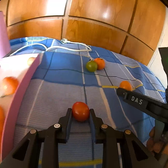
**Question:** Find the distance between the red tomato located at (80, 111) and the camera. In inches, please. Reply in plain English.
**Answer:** The range from the camera to the red tomato located at (80, 111) is 4.2 inches.

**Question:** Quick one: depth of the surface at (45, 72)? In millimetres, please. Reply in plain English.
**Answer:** The camera sees the surface at (45, 72) at a depth of 183 millimetres.

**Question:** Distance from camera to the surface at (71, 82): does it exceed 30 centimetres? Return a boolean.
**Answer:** false

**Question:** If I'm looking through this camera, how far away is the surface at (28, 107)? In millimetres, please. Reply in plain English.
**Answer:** The depth of the surface at (28, 107) is 107 millimetres.

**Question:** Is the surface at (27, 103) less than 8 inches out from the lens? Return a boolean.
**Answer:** true

